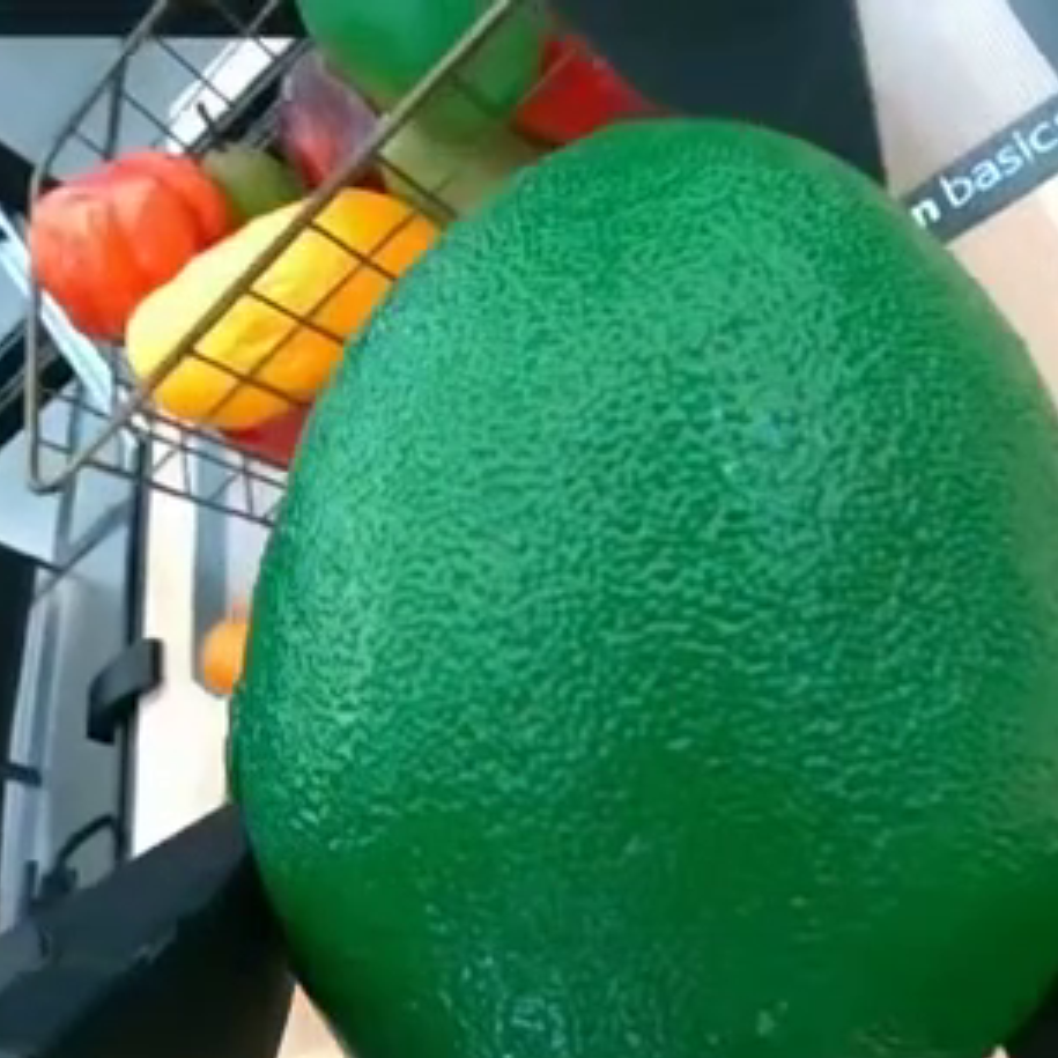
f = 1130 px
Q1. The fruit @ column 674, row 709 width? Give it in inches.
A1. around 2.7 in

